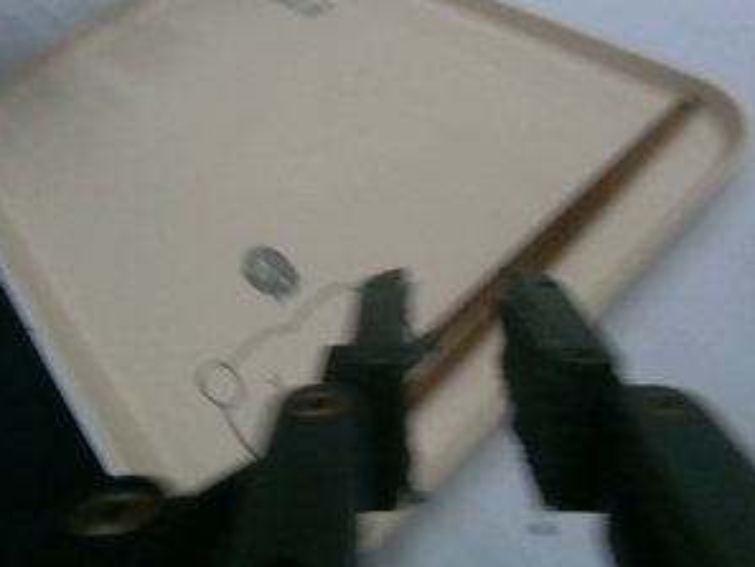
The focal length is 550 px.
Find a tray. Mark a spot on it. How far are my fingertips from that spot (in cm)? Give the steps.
Where the fingertips would meet: at (451, 326), depth ≈ 11.2 cm
Tray: at (283, 138), depth ≈ 27.8 cm
Forward = object depth - fingertip depth = 27.8 - 11.2 = 16.6 cm
Right of the fingertips ≈ -7.1 cm
Down from the fingertips ≈ -8.3 cm
Distance = √(forward² + right² + down²) = √(16.6² + (-7.1)² + (-8.3)²) = 19.9 cm
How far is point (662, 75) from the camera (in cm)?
24.1
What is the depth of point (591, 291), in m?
0.20
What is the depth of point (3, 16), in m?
0.41
